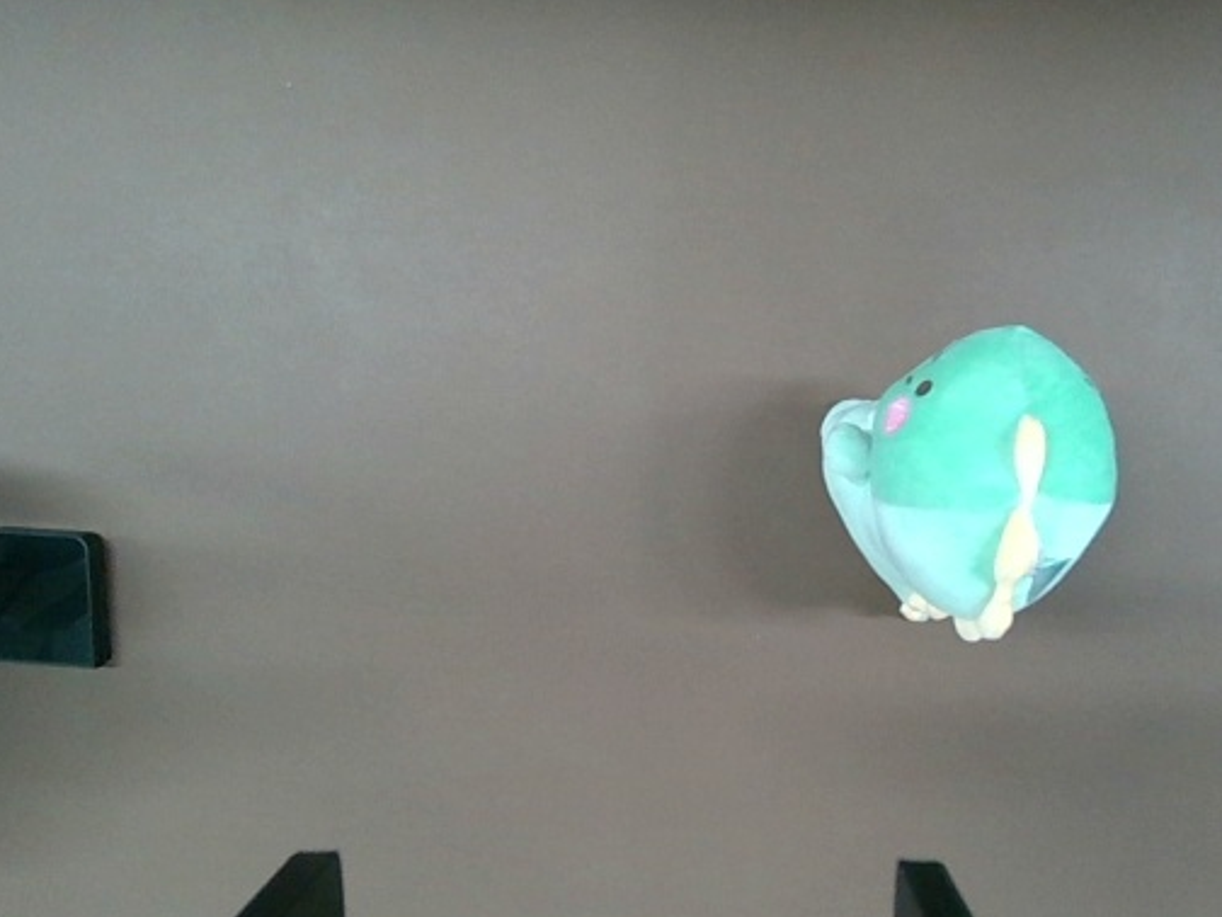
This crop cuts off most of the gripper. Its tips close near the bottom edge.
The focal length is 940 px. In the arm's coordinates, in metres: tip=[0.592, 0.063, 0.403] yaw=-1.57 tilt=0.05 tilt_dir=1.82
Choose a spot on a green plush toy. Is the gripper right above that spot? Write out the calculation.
Green plush toy: at (971, 481)
Going straight down, the gripper lands at: (696, 553)
Offset right in the image ≈ 0.116 m
Offset up in the image ≈ 0.055 m
Image right, in the arm's axes = (cos(yaw), sin(yaw)) = (cos(-1.57), sin(-1.57)) = (0.001, -1.000)
Image up, in the arm's axes = (-sin(yaw), cos(yaw)) = (1.000, 0.001)
Move = offset right × image right + offset up × image up = 0.116 × (0.001, -1.000) + 0.055 × (1.000, 0.001) = (0.055, -0.116) m
New position = tip + move = (0.592, 0.063) + (0.055, -0.116) = (0.647, -0.053) m
Distance to move = √(0.055² + (-0.116)²) = 0.128 m
Lined up (within 0.02 m)? 0.128 ≥ 0.02, so no
